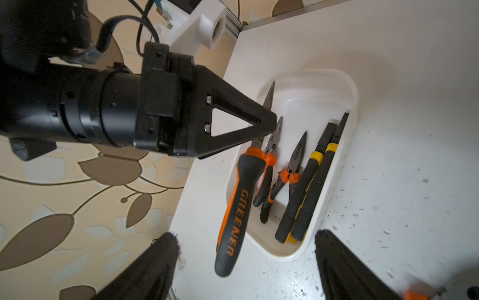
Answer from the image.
The forward offset of the pliers at (288,174) from the gripper's fingertips along the gripper's axis is 16.6cm.
The arm's lateral step to align the jaws with the pliers at (288,174) is 7.3cm to the right.
